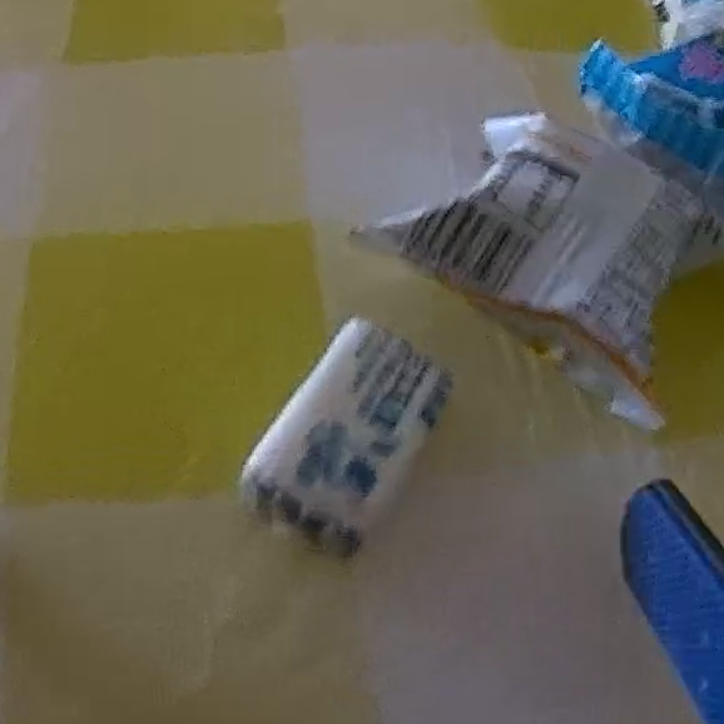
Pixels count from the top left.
Prompt: When the small white-and-blue candy is moved to the barcode-printed snack packet, does it go right or left in the photo?
Response: right

Prompt: Is the width of the small white-and-blue candy under 0.01 metres?
Response: no

Prompt: The small white-and-blue candy won't move. To reach it, does the barcode-printed snack packet go up or down in the image?
Response: down

